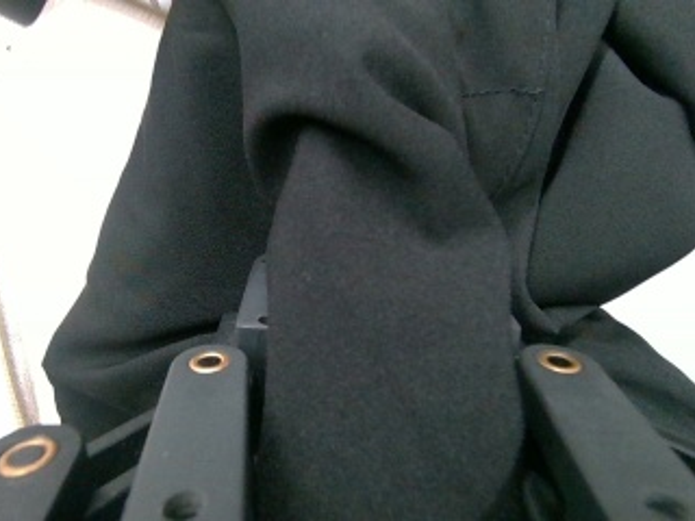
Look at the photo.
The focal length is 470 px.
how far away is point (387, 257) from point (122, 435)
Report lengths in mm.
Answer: 47 mm
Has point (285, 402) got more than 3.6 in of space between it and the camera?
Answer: no
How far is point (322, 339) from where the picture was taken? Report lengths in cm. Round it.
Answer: 7 cm
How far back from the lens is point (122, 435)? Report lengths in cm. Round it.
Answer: 7 cm
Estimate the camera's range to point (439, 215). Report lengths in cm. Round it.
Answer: 8 cm
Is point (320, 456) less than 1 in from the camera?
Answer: no
